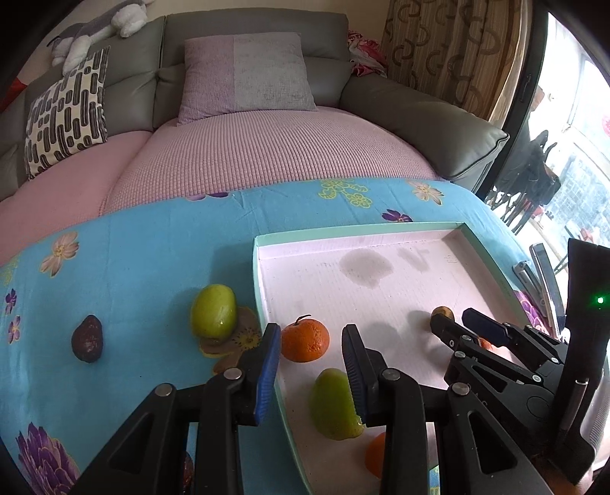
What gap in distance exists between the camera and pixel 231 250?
0.23 meters

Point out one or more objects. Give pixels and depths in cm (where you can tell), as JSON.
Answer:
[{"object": "shallow tray", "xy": [267, 241], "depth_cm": 21.5}, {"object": "orange", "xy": [305, 340], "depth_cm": 14.7}, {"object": "dark fruit", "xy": [87, 338]}, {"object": "green fruit", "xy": [212, 311], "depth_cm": 16.2}]

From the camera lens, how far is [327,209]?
0.29 meters

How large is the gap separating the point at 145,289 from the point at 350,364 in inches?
8.02

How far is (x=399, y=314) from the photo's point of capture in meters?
0.21

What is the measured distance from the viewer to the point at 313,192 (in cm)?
31.4

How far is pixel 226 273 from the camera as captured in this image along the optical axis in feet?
0.71

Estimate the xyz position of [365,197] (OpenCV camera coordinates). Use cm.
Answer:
(8.3, -10.5, 32.5)

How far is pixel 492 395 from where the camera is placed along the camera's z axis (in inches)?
3.01

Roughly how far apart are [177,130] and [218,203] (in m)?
0.38

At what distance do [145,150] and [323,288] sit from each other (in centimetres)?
51.5

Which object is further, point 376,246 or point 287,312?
point 376,246

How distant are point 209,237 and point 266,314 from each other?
115mm

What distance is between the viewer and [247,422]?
2.43 inches

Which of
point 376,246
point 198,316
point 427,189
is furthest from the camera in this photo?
point 427,189

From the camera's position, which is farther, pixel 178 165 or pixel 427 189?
pixel 427 189

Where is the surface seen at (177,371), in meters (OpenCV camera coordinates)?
(-0.105, 0.082, 0.153)

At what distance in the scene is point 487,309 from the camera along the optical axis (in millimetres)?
225
